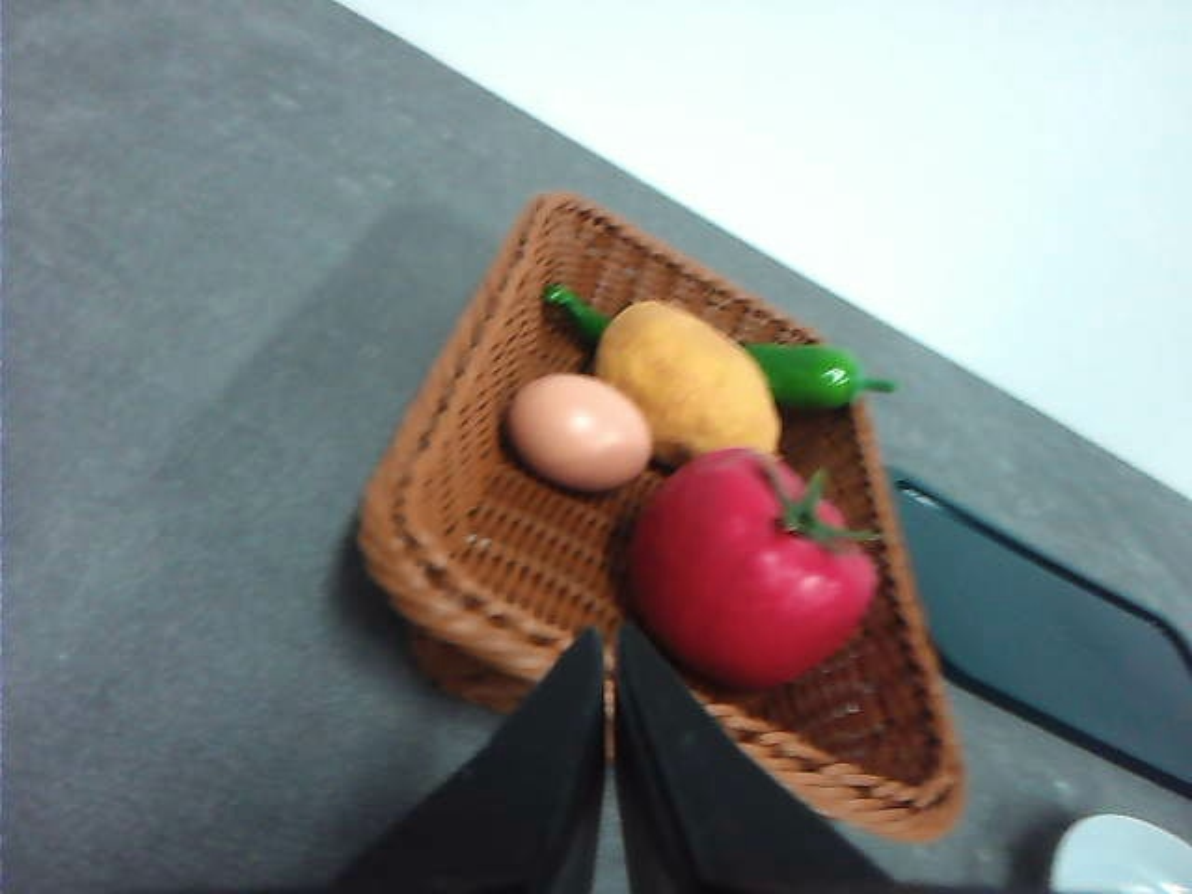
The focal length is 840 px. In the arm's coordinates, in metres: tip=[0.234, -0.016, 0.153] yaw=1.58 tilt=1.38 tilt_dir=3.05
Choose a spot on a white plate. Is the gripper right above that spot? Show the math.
White plate: pixel (1110, 855)
Going straight down, the gripper lands: below the image
Error right in the image ≈ 0.302 m
Error up in the image ≈ 0.121 m
Image right, in the arm's axes = (cos(yaw), sin(yaw)) = (cos(1.58), sin(1.58)) = (-0.009, 1.000)
Image up, in the arm's axes = (-sin(yaw), cos(yaw)) = (-1.000, -0.009)
Move = error right · image right + error up · image up = 0.302 · (-0.009, 1.000) + 0.121 · (-1.000, -0.009) = (-0.124, 0.301) m
Target = tip + move = (0.234, -0.016) + (-0.124, 0.301) = (0.110, 0.285) m
Length of the move = √((-0.124)² + 0.301²) = 0.326 m
Lined up (within 0.02 m)? 0.326 ≥ 0.02, so no
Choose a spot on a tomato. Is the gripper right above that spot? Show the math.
Tomato: pixel (751, 578)
Going straight down, the gripper lands: below the image
Error right in the image ≈ 0.078 m
Error up in the image ≈ 0.113 m
Image right, in the arm's axes = (cos(yaw), sin(yaw)) = (cos(1.58), sin(1.58)) = (-0.009, 1.000)
Image up, in the arm's axes = (-sin(yaw), cos(yaw)) = (-1.000, -0.009)
Move = error right · image right + error up · image up = 0.078 · (-0.009, 1.000) + 0.113 · (-1.000, -0.009) = (-0.114, 0.077) m
Target = tip + move = (0.234, -0.016) + (-0.114, 0.077) = (0.120, 0.061) m
Length of the move = √((-0.114)² + 0.077²) = 0.138 m
Lined up (within 0.02 m)? 0.138 ≥ 0.02, so no
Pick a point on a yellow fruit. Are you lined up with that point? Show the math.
Yellow fruit: pixel (701, 392)
Going straight down, the gripper lands: below the image
Error right in the image ≈ 0.070 m
Error up in the image ≈ 0.223 m
Image right, in the arm's axes = (cos(yaw), sin(yaw)) = (cos(1.58), sin(1.58)) = (-0.009, 1.000)
Image up, in the arm's axes = (-sin(yaw), cos(yaw)) = (-1.000, -0.009)
Move = error right · image right + error up · image up = 0.070 · (-0.009, 1.000) + 0.223 · (-1.000, -0.009) = (-0.224, 0.068) m
Target = tip + move = (0.234, -0.016) + (-0.224, 0.068) = (0.010, 0.052) m
Length of the move = √((-0.224)² + 0.068²) = 0.234 m
Lined up (within 0.02 m)? 0.234 ≥ 0.02, so no
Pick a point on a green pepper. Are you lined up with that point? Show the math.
Green pepper: pixel (816, 377)
Going straight down, the gripper lands: below the image
Error right in the image ≈ 0.136 m
Error up in the image ≈ 0.279 m
Image right, in the arm's axes = (cos(yaw), sin(yaw)) = (cos(1.58), sin(1.58)) = (-0.009, 1.000)
Image up, in the arm's axes = (-sin(yaw), cos(yaw)) = (-1.000, -0.009)
Move = error right · image right + error up · image up = 0.136 · (-0.009, 1.000) + 0.279 · (-1.000, -0.009) = (-0.280, 0.133) m
Target = tip + move = (0.234, -0.016) + (-0.280, 0.133) = (-0.046, 0.117) m
Length of the move = √((-0.280)² + 0.133²) = 0.310 m
Lined up (within 0.02 m)? 0.310 ≥ 0.02, so no
